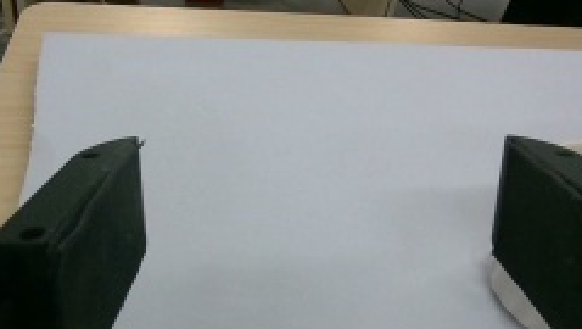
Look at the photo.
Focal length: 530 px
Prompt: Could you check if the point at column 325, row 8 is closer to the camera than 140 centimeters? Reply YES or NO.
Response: NO.

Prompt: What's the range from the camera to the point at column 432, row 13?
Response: About 211.8 centimeters.

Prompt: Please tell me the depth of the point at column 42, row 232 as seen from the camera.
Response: About 6.8 centimeters.

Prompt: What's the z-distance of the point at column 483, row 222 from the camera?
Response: About 28.7 centimeters.

